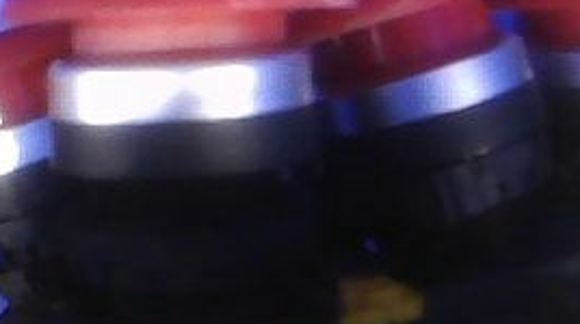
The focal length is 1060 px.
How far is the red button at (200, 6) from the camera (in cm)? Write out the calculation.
Actual size ≈ 3.8 cm
Opposite edges: (3, 16), (353, 0)
Size in pixels = √((353 - 3)² + (16 - 0)²) = 350 px
Depth = focal length · actual size / size in pixels = 1060 · 3.8 / 350 = 11.5 cm
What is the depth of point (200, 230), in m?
0.108
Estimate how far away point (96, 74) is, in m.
0.112
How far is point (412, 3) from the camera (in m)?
0.130
